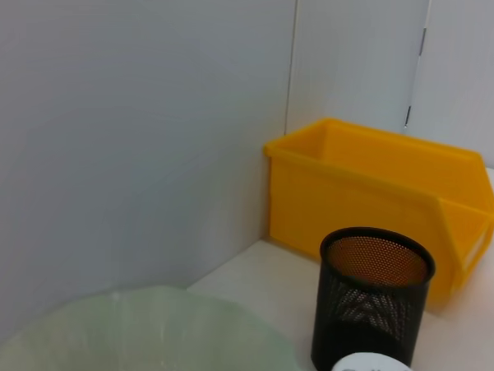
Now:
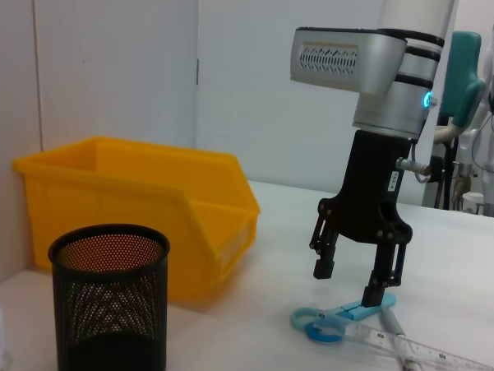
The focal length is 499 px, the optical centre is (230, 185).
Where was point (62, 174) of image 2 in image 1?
[310, 164]
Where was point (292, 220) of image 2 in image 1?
out of view
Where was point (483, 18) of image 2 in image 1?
out of view
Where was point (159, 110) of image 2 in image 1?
[382, 85]
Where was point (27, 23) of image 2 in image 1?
[291, 15]
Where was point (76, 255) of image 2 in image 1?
[335, 253]
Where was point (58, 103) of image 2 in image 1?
[303, 88]
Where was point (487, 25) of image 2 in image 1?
out of view
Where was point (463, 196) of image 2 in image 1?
out of view
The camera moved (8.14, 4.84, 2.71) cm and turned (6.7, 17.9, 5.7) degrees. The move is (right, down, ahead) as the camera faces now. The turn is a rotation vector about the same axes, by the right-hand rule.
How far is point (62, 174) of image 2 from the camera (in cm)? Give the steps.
In image 1: (310, 164)
Lens distortion: small
Without the rotation = (310, 164) rotated by (-6.7, -17.9, -5.7) degrees = (153, 223)
Parallax in x = 153 - 62 = 91 px
Pixels from centre = 153 - 230 = -77 px
Depth = (focal length * move right - pixels from centre * move ahead) / parallax = (499 * 8.14 - (-77) * 2.71) / 91 = (4061.86 - (-208.67)) / 91 = 4270.53 / 91 = 46.9 cm
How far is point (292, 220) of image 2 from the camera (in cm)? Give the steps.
In image 1: out of view, so can't triangulate
Estimated depth ≈ 71.4 cm
